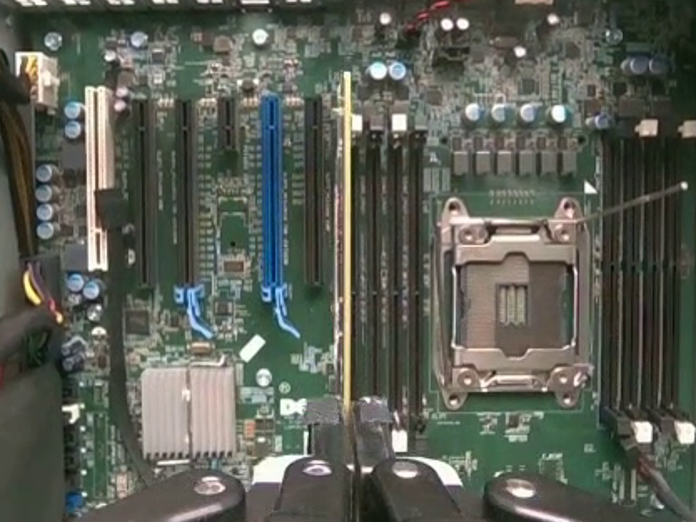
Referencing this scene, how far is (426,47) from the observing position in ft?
1.027

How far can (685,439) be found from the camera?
12.70 inches

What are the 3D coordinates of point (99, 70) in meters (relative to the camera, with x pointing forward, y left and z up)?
(0.303, 0.119, 0.091)

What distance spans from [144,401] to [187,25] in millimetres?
181

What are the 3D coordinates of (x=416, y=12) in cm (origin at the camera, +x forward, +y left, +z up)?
(30.9, -3.3, 11.9)

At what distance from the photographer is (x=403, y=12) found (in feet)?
1.015

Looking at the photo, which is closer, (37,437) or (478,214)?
(37,437)

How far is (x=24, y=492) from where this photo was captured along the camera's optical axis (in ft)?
0.838

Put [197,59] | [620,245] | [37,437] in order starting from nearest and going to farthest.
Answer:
[37,437], [197,59], [620,245]

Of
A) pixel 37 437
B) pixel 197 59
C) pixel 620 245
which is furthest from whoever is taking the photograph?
pixel 620 245

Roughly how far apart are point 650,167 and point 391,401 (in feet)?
0.550

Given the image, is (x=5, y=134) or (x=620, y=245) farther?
(x=620, y=245)

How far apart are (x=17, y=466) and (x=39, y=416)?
0.026 metres

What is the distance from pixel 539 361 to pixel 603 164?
3.94 inches

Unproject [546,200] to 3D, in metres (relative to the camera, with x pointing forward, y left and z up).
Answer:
(0.324, -0.096, 0.029)

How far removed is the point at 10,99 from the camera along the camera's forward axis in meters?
0.255

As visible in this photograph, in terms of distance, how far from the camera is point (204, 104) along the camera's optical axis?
0.309 m

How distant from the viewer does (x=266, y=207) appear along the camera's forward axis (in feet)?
1.007

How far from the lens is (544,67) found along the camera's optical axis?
1.045ft

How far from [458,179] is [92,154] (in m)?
0.173

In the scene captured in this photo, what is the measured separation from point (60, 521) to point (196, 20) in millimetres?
241

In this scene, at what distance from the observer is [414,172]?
0.317 metres

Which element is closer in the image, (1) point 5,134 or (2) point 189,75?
(1) point 5,134
